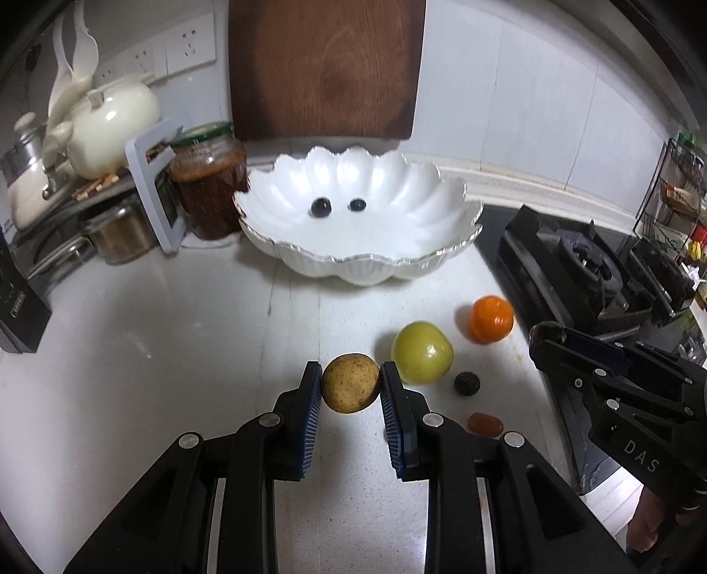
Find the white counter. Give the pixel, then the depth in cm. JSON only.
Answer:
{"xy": [177, 362], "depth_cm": 20.9}

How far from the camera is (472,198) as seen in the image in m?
0.431

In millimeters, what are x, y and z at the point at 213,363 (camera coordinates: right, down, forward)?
(-120, 56, 212)

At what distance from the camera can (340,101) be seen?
1.006ft

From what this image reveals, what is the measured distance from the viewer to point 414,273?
23.7 centimetres

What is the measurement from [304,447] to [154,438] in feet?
0.622

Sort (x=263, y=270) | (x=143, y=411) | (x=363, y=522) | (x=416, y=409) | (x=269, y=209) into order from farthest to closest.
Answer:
(x=269, y=209) → (x=263, y=270) → (x=143, y=411) → (x=363, y=522) → (x=416, y=409)

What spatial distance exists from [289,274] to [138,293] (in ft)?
0.657

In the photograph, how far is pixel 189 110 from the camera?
299mm

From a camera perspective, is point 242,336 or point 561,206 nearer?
point 242,336

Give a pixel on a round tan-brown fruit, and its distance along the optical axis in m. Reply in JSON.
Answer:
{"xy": [351, 389], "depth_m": 0.106}

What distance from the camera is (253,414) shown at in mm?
186

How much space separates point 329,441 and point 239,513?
5.83 inches

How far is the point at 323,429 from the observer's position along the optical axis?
18.2 centimetres

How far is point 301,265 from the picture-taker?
0.730 ft

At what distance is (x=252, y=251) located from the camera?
31.2cm

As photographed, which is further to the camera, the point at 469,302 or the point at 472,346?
the point at 469,302

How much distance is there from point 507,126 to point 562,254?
264mm

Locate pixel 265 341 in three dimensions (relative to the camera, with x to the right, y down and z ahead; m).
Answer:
(-0.075, 0.037, 0.231)
